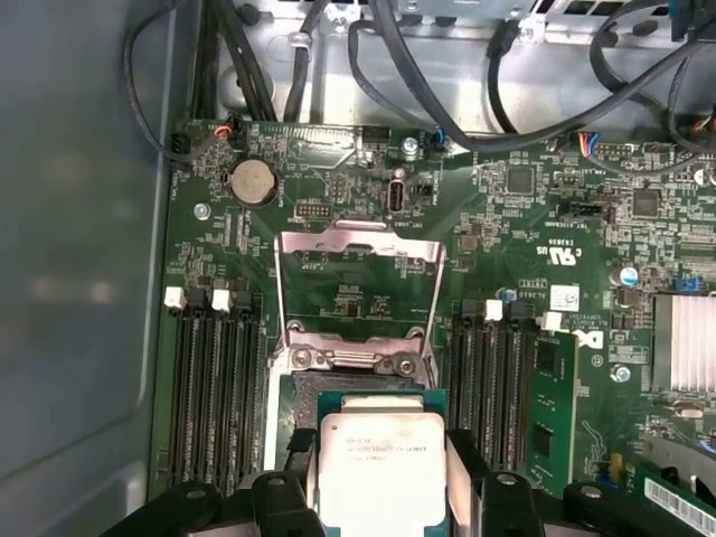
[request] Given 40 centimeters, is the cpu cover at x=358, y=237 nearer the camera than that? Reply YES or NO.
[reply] YES
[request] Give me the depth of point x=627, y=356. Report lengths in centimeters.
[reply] 19.9 centimeters
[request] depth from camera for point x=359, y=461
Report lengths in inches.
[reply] 5.9 inches
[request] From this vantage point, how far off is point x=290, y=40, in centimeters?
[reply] 22.3 centimeters
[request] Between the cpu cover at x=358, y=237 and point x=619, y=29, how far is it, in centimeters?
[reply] 17.0 centimeters
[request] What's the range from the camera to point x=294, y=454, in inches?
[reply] 5.2 inches
